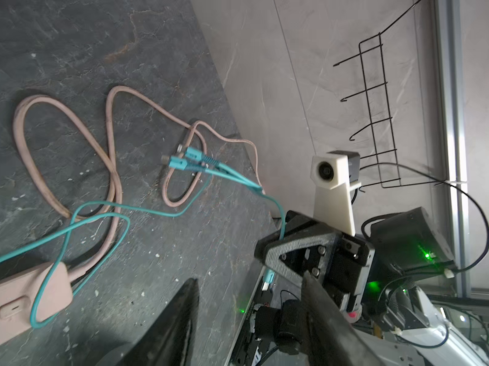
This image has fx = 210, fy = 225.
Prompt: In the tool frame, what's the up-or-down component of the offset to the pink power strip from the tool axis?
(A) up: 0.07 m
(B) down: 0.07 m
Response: B

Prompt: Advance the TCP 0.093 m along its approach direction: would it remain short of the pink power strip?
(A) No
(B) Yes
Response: A

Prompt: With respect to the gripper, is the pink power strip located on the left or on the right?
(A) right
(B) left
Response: B

